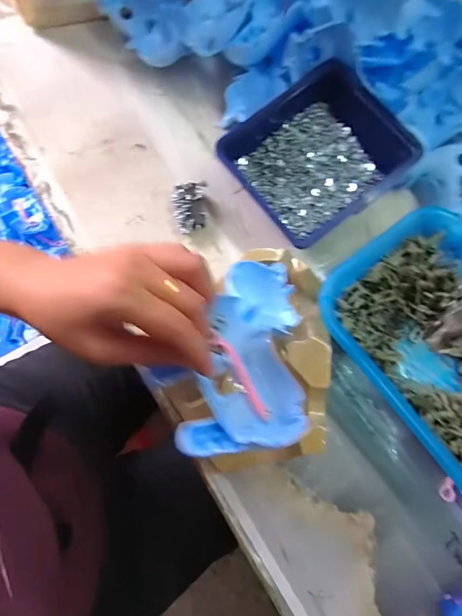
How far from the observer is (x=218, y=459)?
0.998ft

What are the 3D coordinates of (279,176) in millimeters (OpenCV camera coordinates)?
(53, -146, 395)

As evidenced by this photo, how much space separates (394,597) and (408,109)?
473mm

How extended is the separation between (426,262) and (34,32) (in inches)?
21.30

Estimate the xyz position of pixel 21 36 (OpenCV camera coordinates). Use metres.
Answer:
(-0.257, -0.333, 0.437)

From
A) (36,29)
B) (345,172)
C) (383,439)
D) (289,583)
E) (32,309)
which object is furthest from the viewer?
(36,29)

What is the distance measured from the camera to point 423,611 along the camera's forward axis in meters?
0.318

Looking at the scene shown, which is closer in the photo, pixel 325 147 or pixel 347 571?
pixel 347 571

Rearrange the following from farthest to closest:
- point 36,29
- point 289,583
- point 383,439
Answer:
point 36,29, point 383,439, point 289,583

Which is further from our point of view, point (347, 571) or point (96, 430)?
point (96, 430)

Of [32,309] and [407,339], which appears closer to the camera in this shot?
[32,309]

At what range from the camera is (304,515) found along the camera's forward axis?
0.327 m

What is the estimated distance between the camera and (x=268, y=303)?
31.5 cm

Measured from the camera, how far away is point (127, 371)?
424 millimetres

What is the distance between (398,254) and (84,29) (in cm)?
47.9

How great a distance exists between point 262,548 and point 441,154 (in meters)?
0.458

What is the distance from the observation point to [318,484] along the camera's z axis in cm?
33.4

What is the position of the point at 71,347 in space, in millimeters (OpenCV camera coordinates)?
(-98, 24, 218)

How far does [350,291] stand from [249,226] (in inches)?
5.08

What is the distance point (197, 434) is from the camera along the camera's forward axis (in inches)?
9.20

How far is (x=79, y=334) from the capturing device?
213 millimetres

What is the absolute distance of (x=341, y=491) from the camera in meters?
0.335

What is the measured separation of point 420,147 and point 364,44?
112mm
